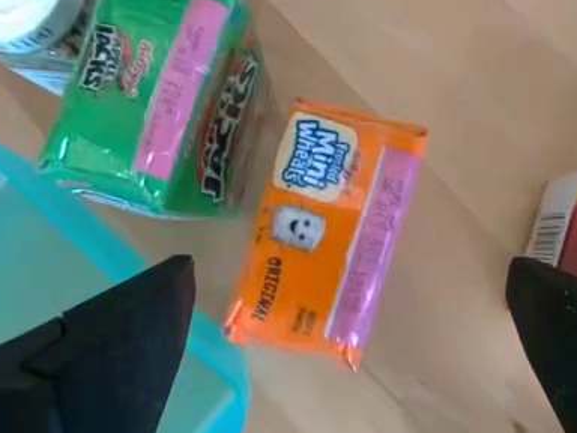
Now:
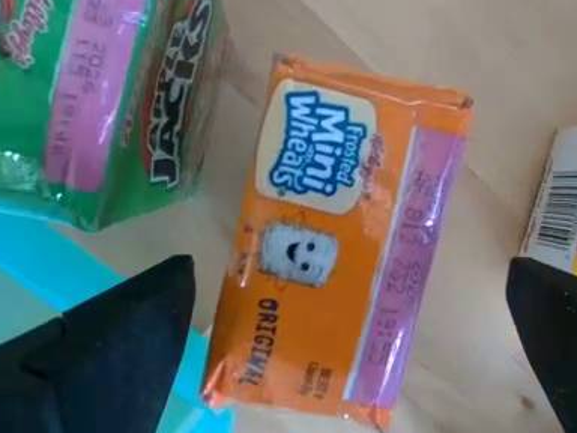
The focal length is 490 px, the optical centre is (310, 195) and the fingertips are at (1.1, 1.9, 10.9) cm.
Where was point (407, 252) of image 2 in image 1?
[374, 233]
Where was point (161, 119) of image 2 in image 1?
[213, 145]
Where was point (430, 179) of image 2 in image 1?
[393, 183]
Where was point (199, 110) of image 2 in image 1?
[242, 145]
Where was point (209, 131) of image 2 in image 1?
[250, 165]
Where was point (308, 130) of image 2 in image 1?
[310, 145]
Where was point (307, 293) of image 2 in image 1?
[302, 256]
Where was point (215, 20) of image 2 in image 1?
[259, 78]
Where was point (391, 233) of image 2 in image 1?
[362, 218]
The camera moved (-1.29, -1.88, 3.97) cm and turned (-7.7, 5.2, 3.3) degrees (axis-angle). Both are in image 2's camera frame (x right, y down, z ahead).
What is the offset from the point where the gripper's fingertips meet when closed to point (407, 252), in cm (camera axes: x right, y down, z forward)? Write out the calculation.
Match in image 1: (374, 233)
Lens distortion: small
Corrected for the turn = (374, 233) rotated by (7.7, -5.2, -3.3) degrees = (329, 165)
Parallax in y = 165 − 252 = -87 px
Pixels from centre = 165 − 195 = -30 px
Depth = (focal length × move down − pixels from centre × move ahead) / parallax = (490 × (-1.88) − (-30) × 3.97) / (-87) = (-921.2 − (-119.1)) / (-87) = -802.1 / (-87) = 9.2 cm
Right of the camera = (x − centre x) × depth / focal length = (407 − 310) × 9.2 / 490 = 1.8 cm
Down from the camera = (y − centre y) × depth / focal length = (252 − 195) × 9.2 / 490 = 1.1 cm
Offset = (right, down, depth) − fingertips = (1.8, 1.1, 9.2) − (1.1, 1.9, 10.9) = (0.7, -0.8, -1.7) cm
Is that point where the fingertips would close? maybe
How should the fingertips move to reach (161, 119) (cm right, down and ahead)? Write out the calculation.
Match in image 1: (213, 145)
Lens distortion: small
Corrected for the turn = (213, 145) rotated by (7.7, -5.2, -3.3) degrees = (158, 82)
Parallax in y = 82 − 119 = -37 px
Pixels from centre = 82 − 195 = -113 px
Depth = (focal length × move down − pixels from centre × move ahead) / parallax = (490 × (-1.88) − (-113) × 3.97) / (-37) = (-921.2 − (-448.61)) / (-37) = -472.59 / (-37) = 12.8 cm
Right of the camera = (x − centre x) × depth / focal length = (161 − 310) × 12.8 / 490 = -3.9 cm
Down from the camera = (y − centre y) × depth / focal length = (119 − 195) × 12.8 / 490 = -2.0 cm
Offset = (right, down, depth) − fingertips = (-3.9, -2.0, 12.8) − (1.1, 1.9, 10.9) = (-5.0, -3.9, 1.9) cm
Is that point where the fingertips would close? no
